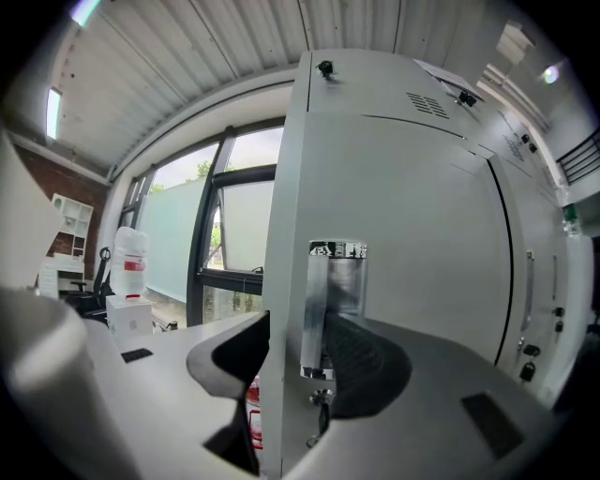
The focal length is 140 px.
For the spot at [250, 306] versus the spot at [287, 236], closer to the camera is the spot at [287, 236].
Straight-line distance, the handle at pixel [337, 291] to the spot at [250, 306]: 1131 millimetres.
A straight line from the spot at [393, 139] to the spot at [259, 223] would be 1059 millimetres long.
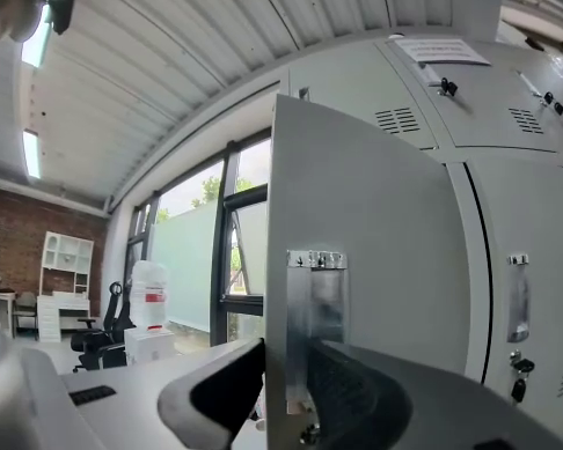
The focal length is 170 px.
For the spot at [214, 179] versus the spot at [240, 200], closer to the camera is the spot at [240, 200].
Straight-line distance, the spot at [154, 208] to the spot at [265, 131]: 2057 millimetres.
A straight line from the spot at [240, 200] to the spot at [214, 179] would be 614 millimetres long.
